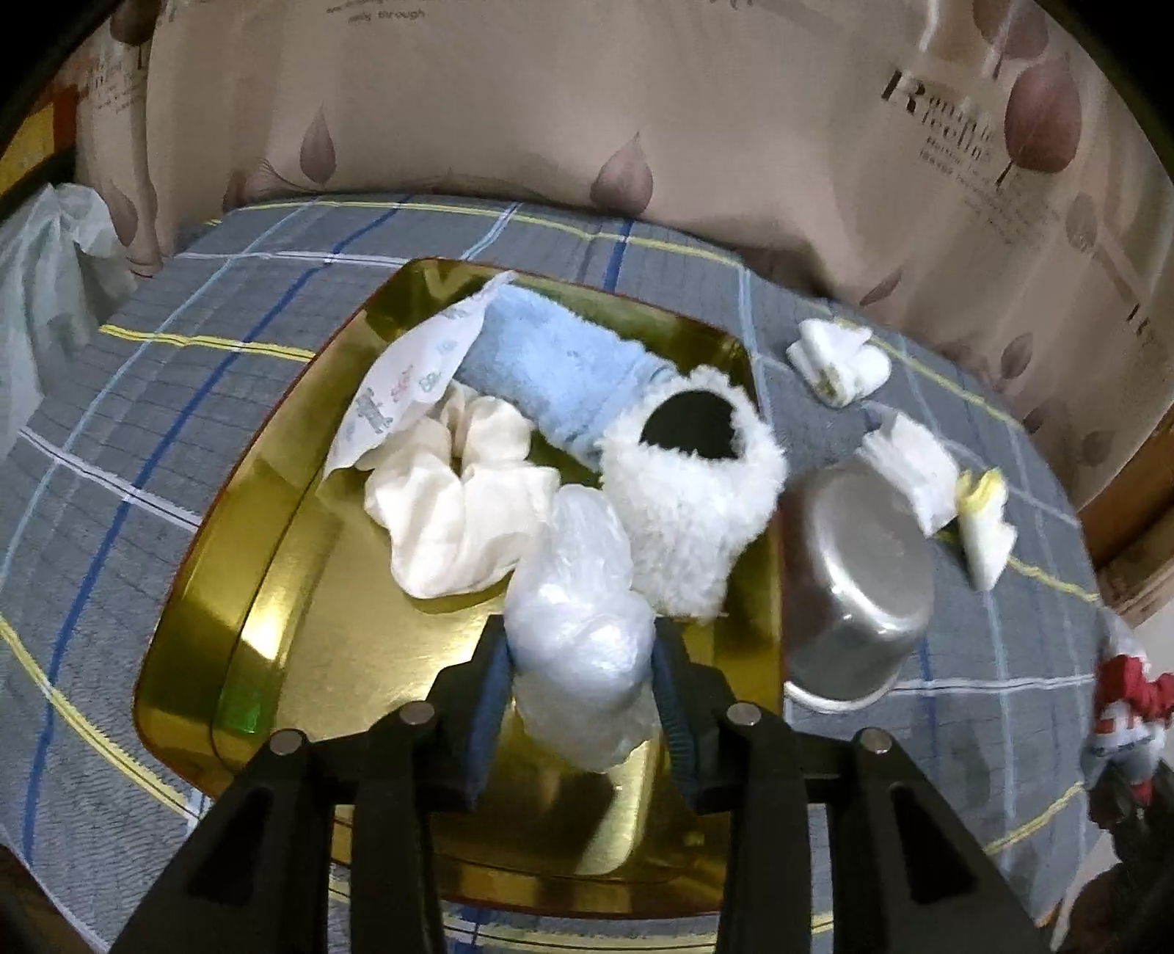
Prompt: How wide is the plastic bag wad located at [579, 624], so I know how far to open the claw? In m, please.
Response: Roughly 0.037 m.

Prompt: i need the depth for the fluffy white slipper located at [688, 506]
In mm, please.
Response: Roughly 137 mm.

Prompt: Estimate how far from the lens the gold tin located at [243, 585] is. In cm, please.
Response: Roughly 12.5 cm.

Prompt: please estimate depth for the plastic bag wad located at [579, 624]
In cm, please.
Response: Roughly 10.5 cm.

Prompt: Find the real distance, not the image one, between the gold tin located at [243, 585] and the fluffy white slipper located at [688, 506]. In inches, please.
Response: Roughly 6.1 in.

